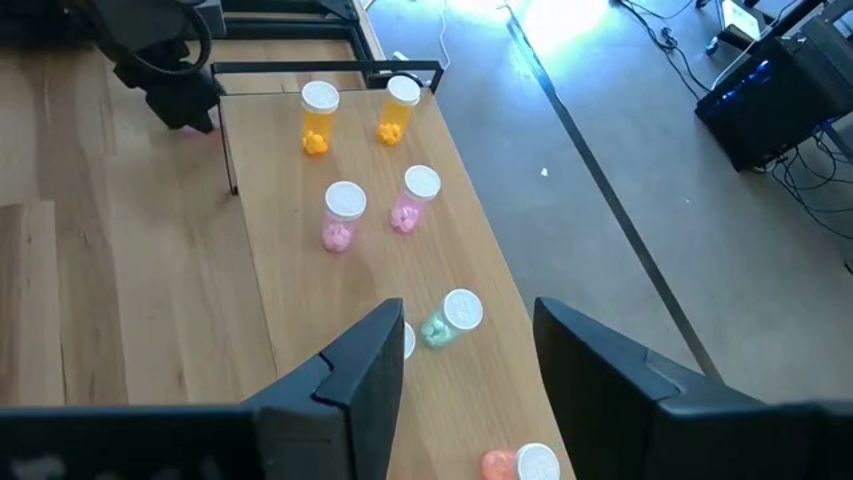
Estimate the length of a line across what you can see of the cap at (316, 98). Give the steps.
True span ≈ 2.5 cm
Edge pixels: (303, 98), (339, 98)
Apparent span = 339 - 303 = 36 px
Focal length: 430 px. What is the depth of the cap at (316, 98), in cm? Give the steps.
Depth = focal length × true span / apparent span = 430 × 2.5 / 36 = 29.9 cm
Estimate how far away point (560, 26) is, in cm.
248.5
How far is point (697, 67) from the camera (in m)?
2.765
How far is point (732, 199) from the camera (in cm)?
224.6
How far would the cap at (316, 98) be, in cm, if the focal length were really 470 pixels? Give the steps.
Depth = focal length × true span / apparent span = 470 × 2.5 / 36 = 32.6 cm
